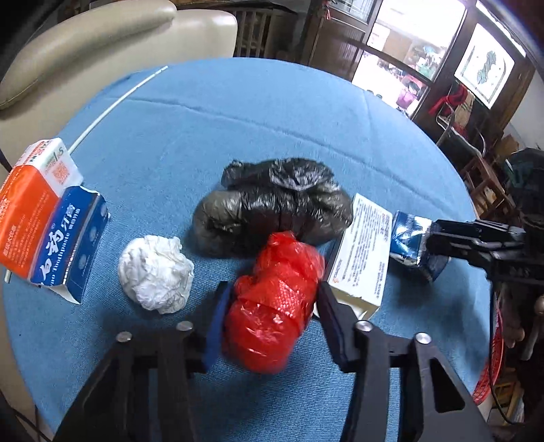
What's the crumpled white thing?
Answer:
A balled-up piece of white plastic or paper
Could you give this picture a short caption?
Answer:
Robot gripper over assorted items on a blue table
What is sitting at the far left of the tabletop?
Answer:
It is a small carton with an orange part and a dark blue part.
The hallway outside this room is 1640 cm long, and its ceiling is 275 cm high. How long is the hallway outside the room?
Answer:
1640 cm
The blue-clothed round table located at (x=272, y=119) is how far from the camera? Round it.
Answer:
26 cm.
